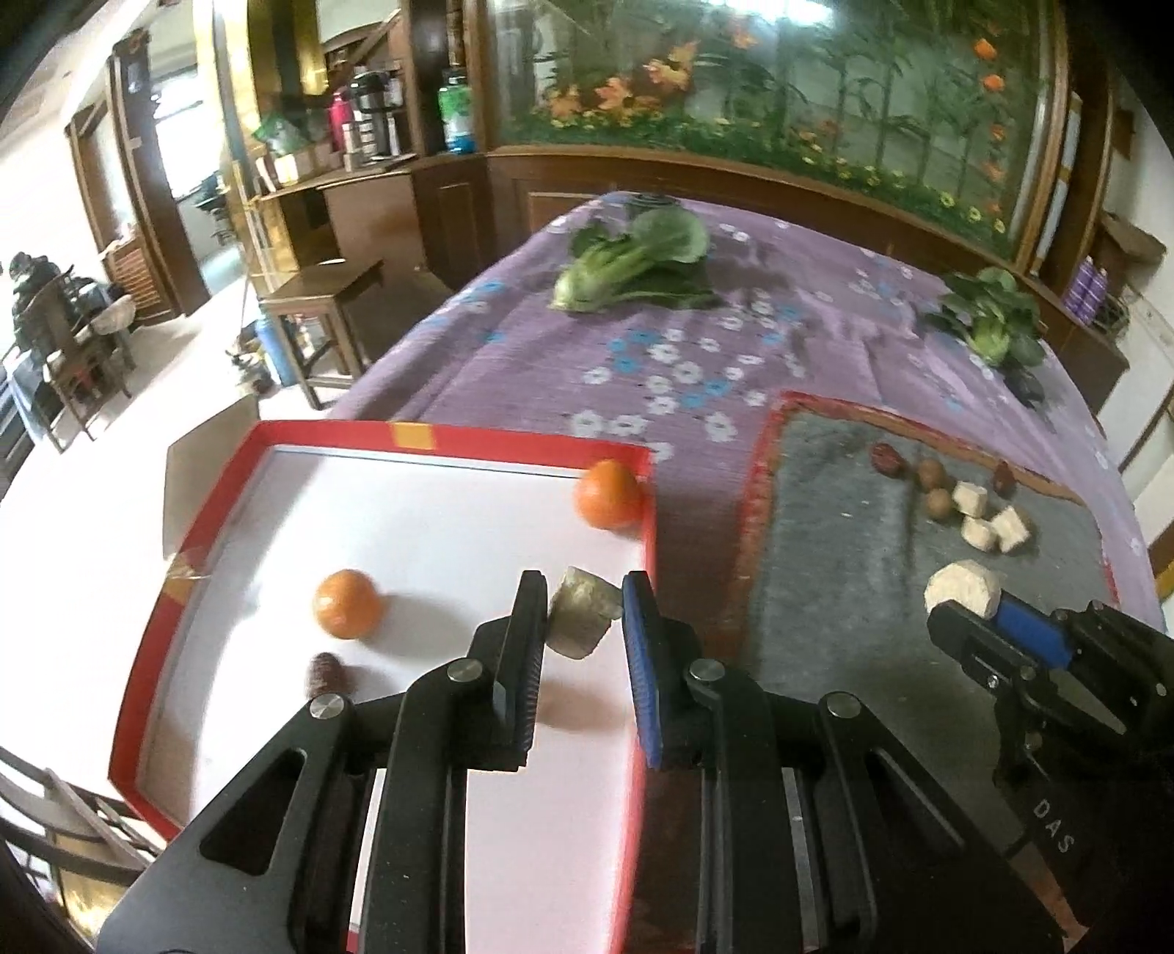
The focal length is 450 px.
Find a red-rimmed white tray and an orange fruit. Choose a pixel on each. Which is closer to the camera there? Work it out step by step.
Red-rimmed white tray: pixel (442, 514), depth ≈ 23.6 cm
Orange fruit: pixel (609, 498), depth ≈ 21.4 cm
Depths: 21.4 < 23.6
Closer: orange fruit
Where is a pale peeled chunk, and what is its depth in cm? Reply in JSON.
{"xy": [963, 581], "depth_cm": 11.6}
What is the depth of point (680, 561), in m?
0.229
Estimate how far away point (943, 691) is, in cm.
16.4
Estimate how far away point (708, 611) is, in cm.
20.8
